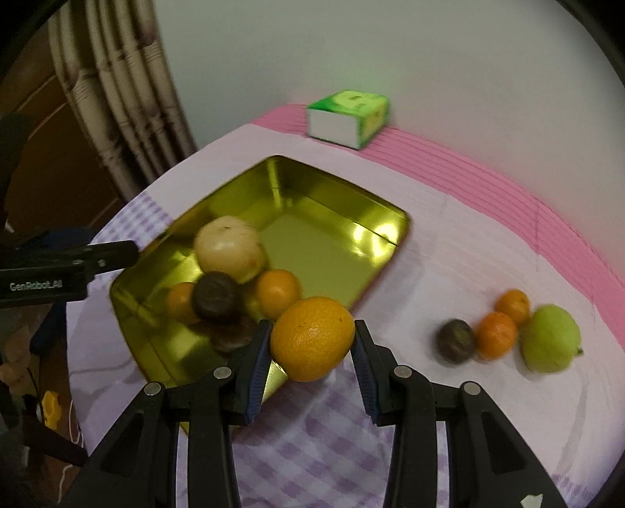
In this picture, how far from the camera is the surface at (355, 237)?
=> around 23.7 cm
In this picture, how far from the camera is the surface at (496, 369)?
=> around 14.9 cm
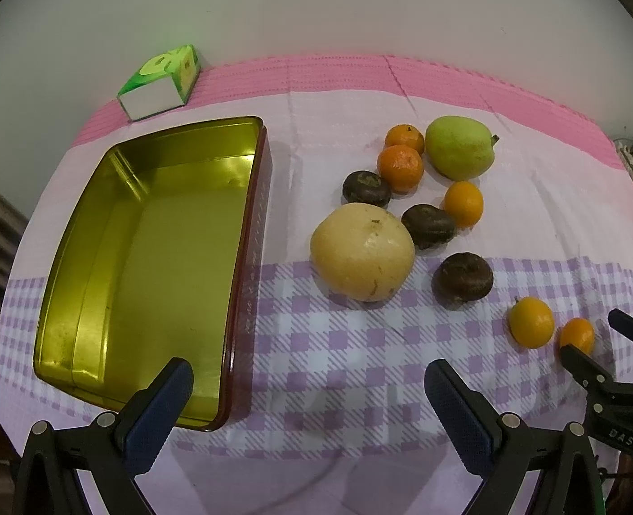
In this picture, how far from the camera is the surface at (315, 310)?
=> around 18.3 cm
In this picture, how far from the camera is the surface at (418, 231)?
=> around 18.5 cm
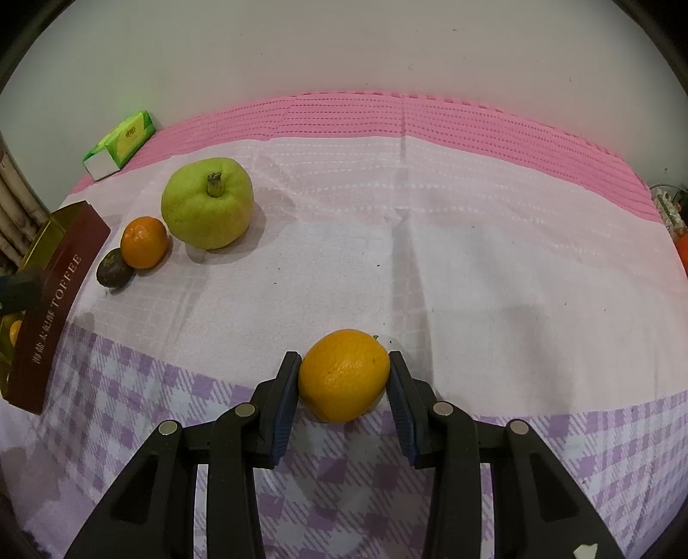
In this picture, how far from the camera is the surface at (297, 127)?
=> around 25.7 cm
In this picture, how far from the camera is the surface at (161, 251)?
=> around 16.4 cm
